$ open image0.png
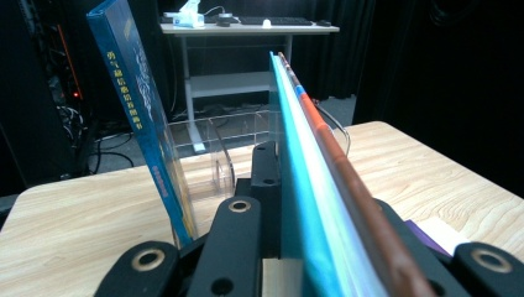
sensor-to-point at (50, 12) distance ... 146.3 cm.
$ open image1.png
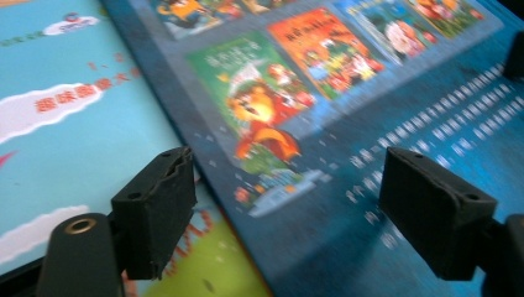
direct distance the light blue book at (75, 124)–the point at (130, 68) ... 3.5 cm.
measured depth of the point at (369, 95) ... 11.5 cm.
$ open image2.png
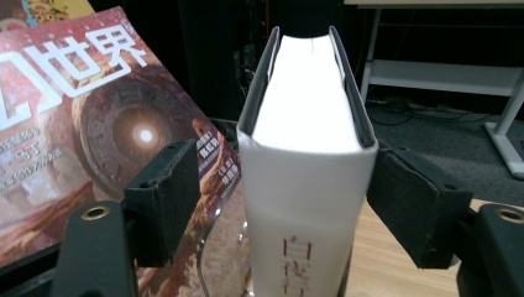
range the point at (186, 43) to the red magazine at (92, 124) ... 114.2 cm.
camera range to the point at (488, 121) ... 163.2 cm.
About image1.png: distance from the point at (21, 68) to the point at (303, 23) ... 13.4 cm.
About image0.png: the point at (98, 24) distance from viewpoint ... 13.2 cm.
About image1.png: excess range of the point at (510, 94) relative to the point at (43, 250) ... 4.1 cm.
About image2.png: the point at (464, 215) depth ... 6.7 cm.
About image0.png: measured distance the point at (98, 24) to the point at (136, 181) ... 38.9 cm.
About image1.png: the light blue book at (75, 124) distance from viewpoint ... 11.0 cm.
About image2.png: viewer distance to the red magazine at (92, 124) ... 18.5 cm.
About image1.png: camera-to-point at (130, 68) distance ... 12.5 cm.
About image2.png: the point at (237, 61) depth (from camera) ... 150.1 cm.
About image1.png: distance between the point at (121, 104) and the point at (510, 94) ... 18.3 cm.
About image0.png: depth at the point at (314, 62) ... 240.4 cm.
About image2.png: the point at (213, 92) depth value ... 155.1 cm.
